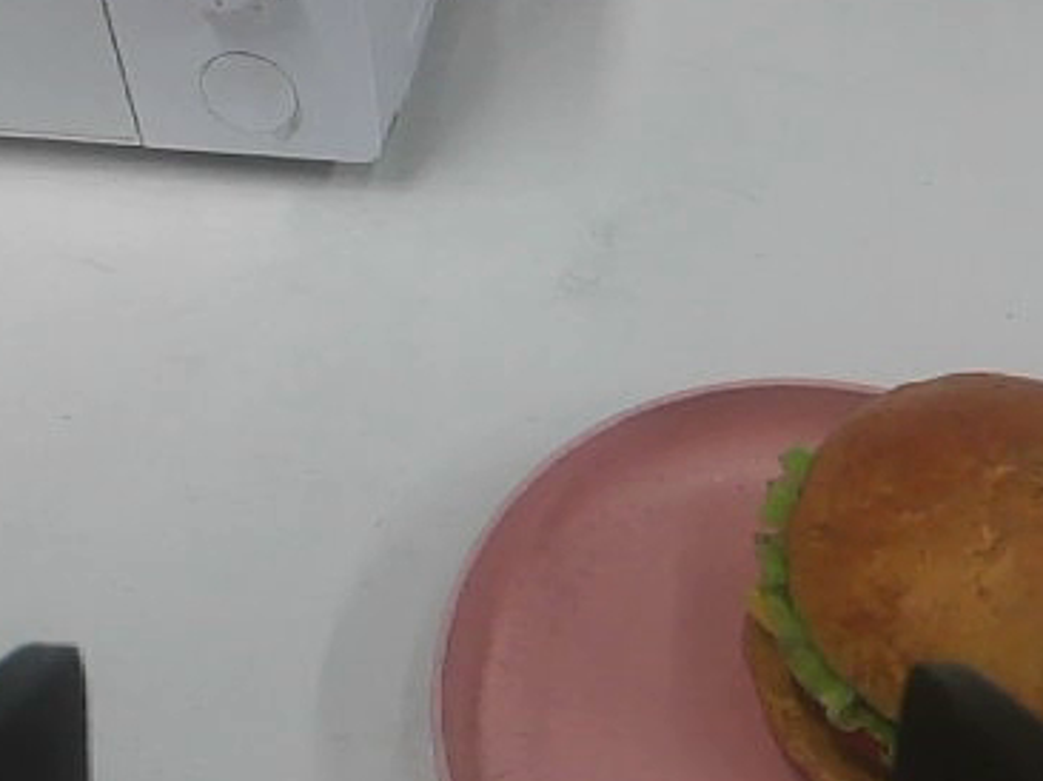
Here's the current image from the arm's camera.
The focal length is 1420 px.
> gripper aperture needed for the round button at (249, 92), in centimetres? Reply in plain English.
The breadth of the round button at (249, 92) is about 3.4 centimetres.
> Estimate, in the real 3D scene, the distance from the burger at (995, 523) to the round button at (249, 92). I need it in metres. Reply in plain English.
The distance of the burger at (995, 523) from the round button at (249, 92) is about 0.320 metres.
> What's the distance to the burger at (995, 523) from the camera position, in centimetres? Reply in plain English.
Looking through the camera, the burger at (995, 523) is about 31.1 centimetres away.
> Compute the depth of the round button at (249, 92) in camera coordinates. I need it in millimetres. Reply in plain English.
The camera sees the round button at (249, 92) at a depth of 520 millimetres.
